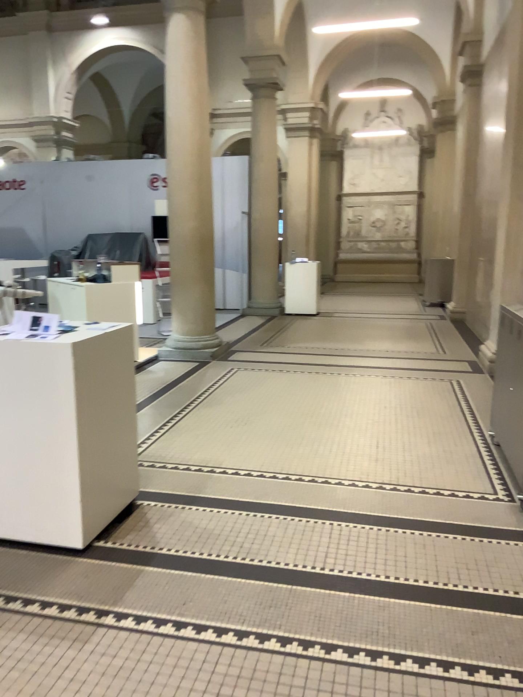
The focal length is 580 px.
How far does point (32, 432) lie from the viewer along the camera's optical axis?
8.74ft

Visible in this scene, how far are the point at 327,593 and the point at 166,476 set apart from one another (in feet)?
4.73

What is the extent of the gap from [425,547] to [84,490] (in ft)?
5.27

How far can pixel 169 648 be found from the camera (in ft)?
6.73

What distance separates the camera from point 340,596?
2346 mm

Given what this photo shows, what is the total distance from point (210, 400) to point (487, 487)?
2427mm

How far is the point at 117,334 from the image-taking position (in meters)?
2.82

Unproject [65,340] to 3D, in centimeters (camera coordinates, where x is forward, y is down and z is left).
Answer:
(256, 0, 86)

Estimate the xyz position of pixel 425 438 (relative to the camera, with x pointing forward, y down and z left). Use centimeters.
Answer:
(415, 70, -118)

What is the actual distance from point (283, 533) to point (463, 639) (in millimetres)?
987

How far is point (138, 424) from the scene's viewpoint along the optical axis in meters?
4.36

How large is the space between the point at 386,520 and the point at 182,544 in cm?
105

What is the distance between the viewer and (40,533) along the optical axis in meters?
2.76

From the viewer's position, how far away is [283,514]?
3.05 meters

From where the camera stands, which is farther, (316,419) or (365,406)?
(365,406)

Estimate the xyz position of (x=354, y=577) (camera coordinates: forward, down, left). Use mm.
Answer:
(2475, 1011, -401)

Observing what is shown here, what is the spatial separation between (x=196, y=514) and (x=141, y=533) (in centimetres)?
32

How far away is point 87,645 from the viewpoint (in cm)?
206

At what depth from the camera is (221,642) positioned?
207 centimetres
